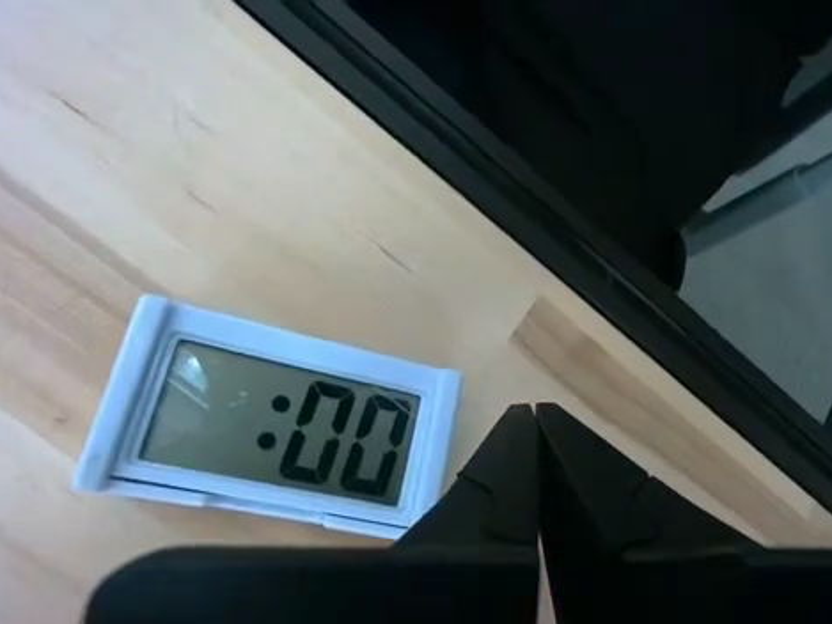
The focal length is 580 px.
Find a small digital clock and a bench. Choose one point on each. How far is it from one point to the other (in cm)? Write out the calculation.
Small digital clock: pixel (263, 421), depth ≈ 10.3 cm
Bench: pixel (55, 195), depth ≈ 11.3 cm
Gap in the image plane ≈ 6.2 cm
Depth gap = 11.3 − 10.3 = 1.0 cm
Total distance = √(gap in the image plane² + depth gap²) = √(6.2² + 1.0²) = 6.3 cm
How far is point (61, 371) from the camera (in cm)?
10.6
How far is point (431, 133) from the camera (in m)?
0.14
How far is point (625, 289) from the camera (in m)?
0.15
